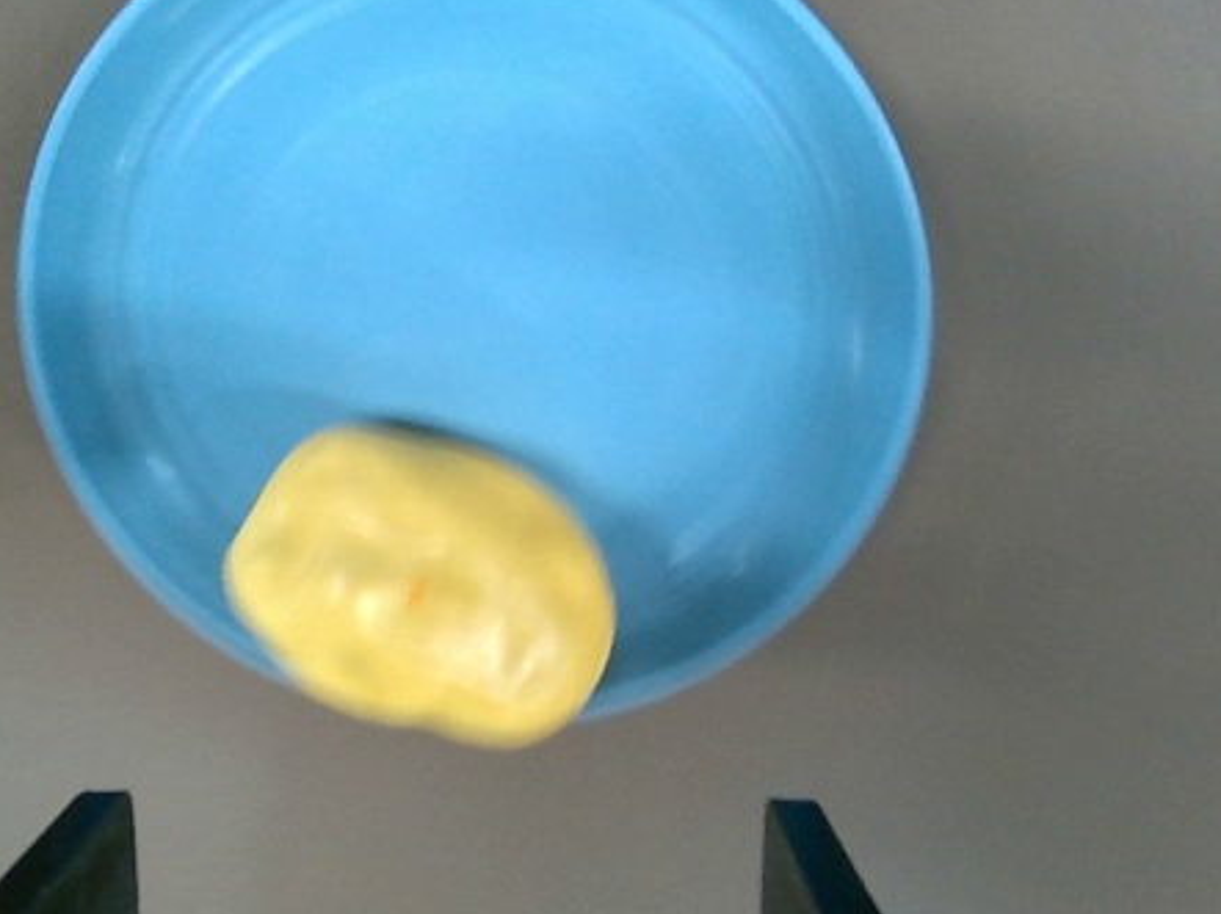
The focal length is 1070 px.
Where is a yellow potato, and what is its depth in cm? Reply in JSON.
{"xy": [421, 581], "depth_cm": 23.7}
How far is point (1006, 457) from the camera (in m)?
0.27
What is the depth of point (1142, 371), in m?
0.26
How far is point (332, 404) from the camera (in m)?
0.26
